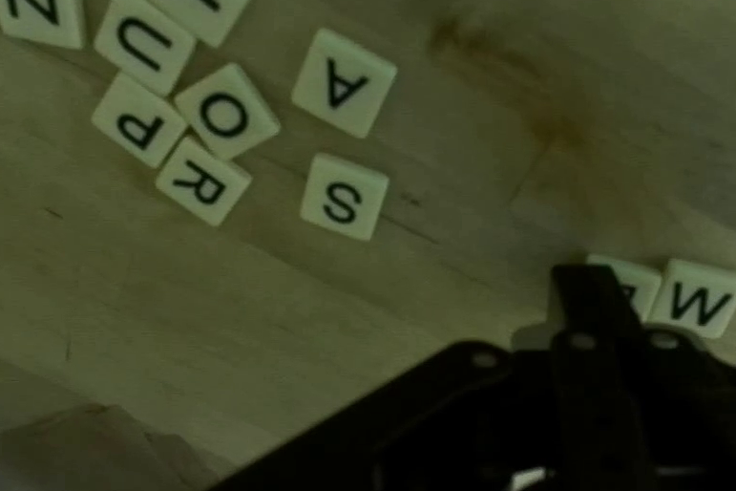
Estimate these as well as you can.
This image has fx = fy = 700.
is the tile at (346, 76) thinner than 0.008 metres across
no

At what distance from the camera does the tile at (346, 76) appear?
15.3 centimetres or so.

